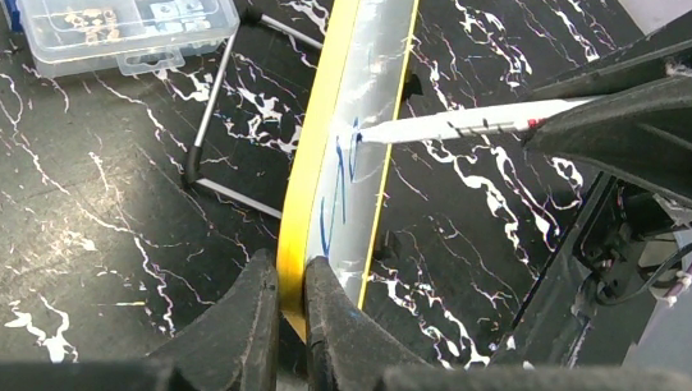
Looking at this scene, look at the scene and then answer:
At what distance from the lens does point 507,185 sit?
20.77 inches

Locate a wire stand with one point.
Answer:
(206,120)

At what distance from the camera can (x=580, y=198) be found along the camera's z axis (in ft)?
1.890

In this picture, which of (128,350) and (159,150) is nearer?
(128,350)

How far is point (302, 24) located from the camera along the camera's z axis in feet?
1.484

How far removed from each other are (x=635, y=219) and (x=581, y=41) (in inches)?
8.40

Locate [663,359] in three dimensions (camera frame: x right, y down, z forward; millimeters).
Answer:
(319, 166, 581)

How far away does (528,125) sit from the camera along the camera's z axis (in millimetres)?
207

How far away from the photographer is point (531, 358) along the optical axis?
48.9 centimetres

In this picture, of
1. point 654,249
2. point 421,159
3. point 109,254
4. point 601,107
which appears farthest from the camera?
point 654,249

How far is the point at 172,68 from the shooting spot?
38.0 centimetres

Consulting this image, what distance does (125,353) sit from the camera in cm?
32.2

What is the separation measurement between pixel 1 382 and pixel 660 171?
234 mm

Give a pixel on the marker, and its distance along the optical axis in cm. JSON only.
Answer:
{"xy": [464, 119], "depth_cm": 20.3}

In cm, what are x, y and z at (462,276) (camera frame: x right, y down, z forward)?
(9.6, 6.8, 47.2)

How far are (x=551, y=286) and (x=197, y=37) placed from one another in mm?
380

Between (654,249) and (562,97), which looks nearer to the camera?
(562,97)

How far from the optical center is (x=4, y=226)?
305mm

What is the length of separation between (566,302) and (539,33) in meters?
0.284
